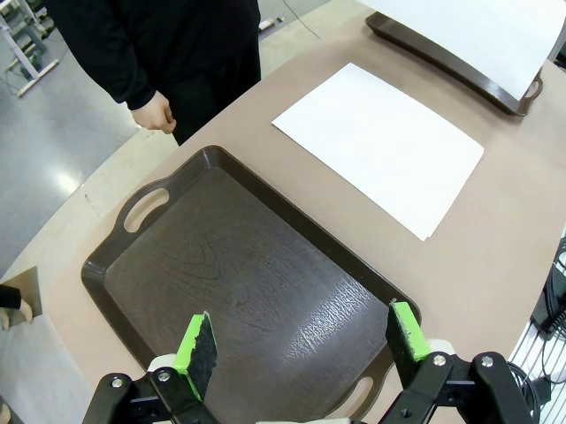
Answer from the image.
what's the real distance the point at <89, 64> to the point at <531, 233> 32.4 inches
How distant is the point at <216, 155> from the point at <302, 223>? 6.6 inches
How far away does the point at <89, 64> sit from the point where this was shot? 18.5 inches
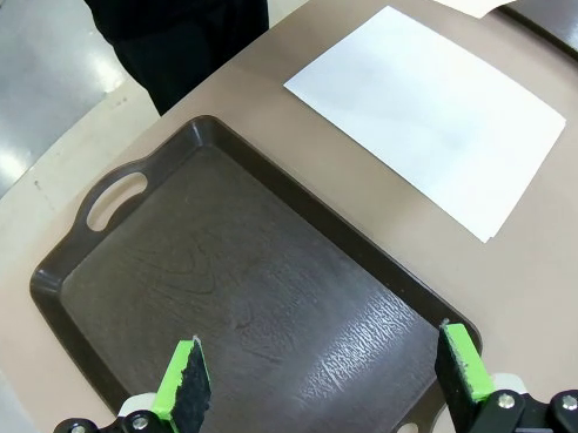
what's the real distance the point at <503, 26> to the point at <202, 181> 19.0 inches
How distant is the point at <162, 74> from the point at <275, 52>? 11.0 inches
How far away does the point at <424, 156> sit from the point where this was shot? 17.9 inches
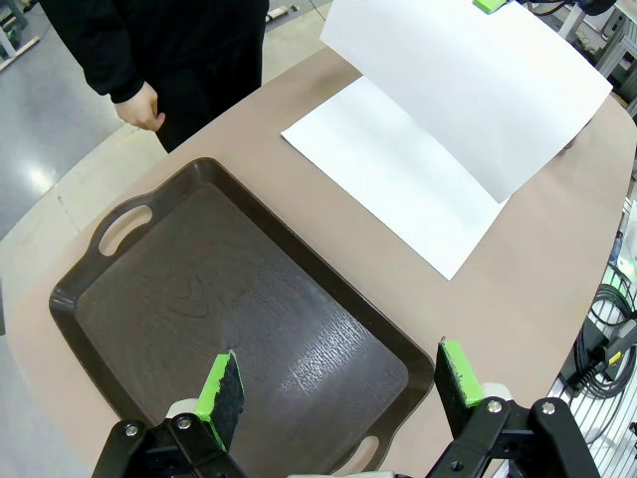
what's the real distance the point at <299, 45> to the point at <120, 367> 70.2 inches
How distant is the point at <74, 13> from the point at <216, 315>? 18.1 inches
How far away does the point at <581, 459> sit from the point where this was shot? 2.4 inches
